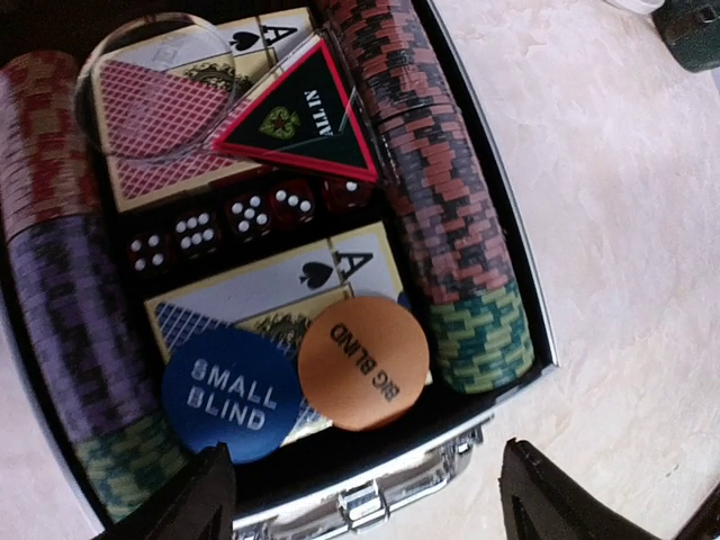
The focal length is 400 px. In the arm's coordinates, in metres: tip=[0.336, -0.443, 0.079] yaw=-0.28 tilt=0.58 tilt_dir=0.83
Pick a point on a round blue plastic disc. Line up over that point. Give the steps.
Round blue plastic disc: pixel (233, 394)
Where the gripper would land: (332, 421)
Offset right in the image ≈ -0.035 m
Offset up in the image ≈ 0.012 m
Image right, in the arm's axes = (cos(yaw), sin(yaw)) = (cos(-0.28), sin(-0.28)) = (0.961, -0.276)
Image up, in the arm's axes = (-sin(yaw), cos(yaw)) = (0.276, 0.961)
Move = offset right · image right + offset up · image up = -0.035 · (0.961, -0.276) + 0.012 · (0.276, 0.961) = (-0.030, 0.021) m
Goal = tip + move = (0.336, -0.443) + (-0.030, 0.021) = (0.306, -0.422) m
Distance to move = √((-0.030)² + 0.021²) = 0.037 m
Lined up already (within 0.02 m)? 0.037 ≥ 0.02, so no
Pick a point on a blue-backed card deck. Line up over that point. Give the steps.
Blue-backed card deck: pixel (271, 293)
Where the gripper would land: (332, 421)
Offset right in the image ≈ -0.021 m
Offset up in the image ≈ 0.046 m
Image right, in the arm's axes = (cos(yaw), sin(yaw)) = (cos(-0.28), sin(-0.28)) = (0.961, -0.276)
Image up, in the arm's axes = (-sin(yaw), cos(yaw)) = (0.276, 0.961)
Move = offset right · image right + offset up · image up = -0.021 · (0.961, -0.276) + 0.046 · (0.276, 0.961) = (-0.007, 0.050) m
Goal = tip + move = (0.336, -0.443) + (-0.007, 0.050) = (0.329, -0.393) m
Distance to move = √((-0.007)² + 0.050²) = 0.050 m
Lined up already (within 0.02 m)? 0.050 ≥ 0.02, so no
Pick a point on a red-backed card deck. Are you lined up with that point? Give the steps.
Red-backed card deck: pixel (170, 186)
Where the gripper would land: (332, 421)
Offset right in the image ≈ -0.057 m
Offset up in the image ≈ 0.083 m
Image right, in the arm's axes = (cos(yaw), sin(yaw)) = (cos(-0.28), sin(-0.28)) = (0.961, -0.276)
Image up, in the arm's axes = (-sin(yaw), cos(yaw)) = (0.276, 0.961)
Move = offset right · image right + offset up · image up = -0.057 · (0.961, -0.276) + 0.083 · (0.276, 0.961) = (-0.032, 0.095) m
Goal = tip + move = (0.336, -0.443) + (-0.032, 0.095) = (0.304, -0.348) m
Distance to move = √((-0.032)² + 0.095²) = 0.100 m
Lined up (within 0.02 m)? 0.100 ≥ 0.02, so no
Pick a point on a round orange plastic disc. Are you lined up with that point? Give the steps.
Round orange plastic disc: pixel (362, 362)
Where the gripper would land: (332, 421)
Offset right in the image ≈ 0.011 m
Offset up in the image ≈ 0.021 m
Image right, in the arm's axes = (cos(yaw), sin(yaw)) = (cos(-0.28), sin(-0.28)) = (0.961, -0.276)
Image up, in the arm's axes = (-sin(yaw), cos(yaw)) = (0.276, 0.961)
Move = offset right · image right + offset up · image up = 0.011 · (0.961, -0.276) + 0.021 · (0.276, 0.961) = (0.016, 0.017) m
Goal = tip + move = (0.336, -0.443) + (0.016, 0.017) = (0.352, -0.426) m
Distance to move = √(0.016² + 0.017²) = 0.023 m
Lined up (within 0.02 m)? 0.023 ≥ 0.02, so no
